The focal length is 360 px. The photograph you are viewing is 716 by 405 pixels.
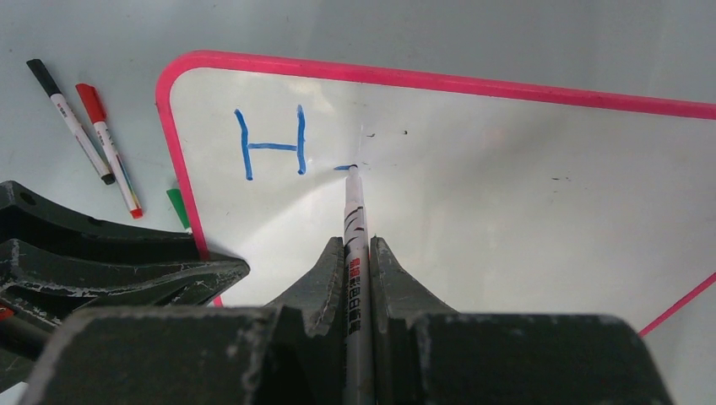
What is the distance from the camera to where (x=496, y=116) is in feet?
0.550

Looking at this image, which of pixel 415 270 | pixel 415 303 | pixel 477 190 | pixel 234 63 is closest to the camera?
pixel 415 303

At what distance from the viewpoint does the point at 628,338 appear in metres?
0.032

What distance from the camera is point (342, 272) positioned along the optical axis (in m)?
0.107

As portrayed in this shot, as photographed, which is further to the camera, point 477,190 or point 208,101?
point 477,190

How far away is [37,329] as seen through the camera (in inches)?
5.82

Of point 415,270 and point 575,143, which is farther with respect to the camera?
point 415,270

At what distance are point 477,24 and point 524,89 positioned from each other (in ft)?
0.943

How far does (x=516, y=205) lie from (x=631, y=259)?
0.104 meters

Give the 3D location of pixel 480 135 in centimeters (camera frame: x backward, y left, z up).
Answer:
(-17.4, -5.7, 3.3)

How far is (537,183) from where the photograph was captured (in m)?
0.195

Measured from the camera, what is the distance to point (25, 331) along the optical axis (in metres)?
0.145

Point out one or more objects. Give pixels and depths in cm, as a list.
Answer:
- black marker (71, 122): 34.8 cm
- red marker (110, 152): 35.0 cm
- whiteboard (474, 220): 21.4 cm
- short blue stroke (341, 166): 18.7 cm

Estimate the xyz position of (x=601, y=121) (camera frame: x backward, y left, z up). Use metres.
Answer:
(-0.169, -0.113, 0.039)

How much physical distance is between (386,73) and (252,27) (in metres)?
0.286

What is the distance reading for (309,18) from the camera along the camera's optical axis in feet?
1.257

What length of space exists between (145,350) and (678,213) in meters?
0.271

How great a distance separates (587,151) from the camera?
18.1cm
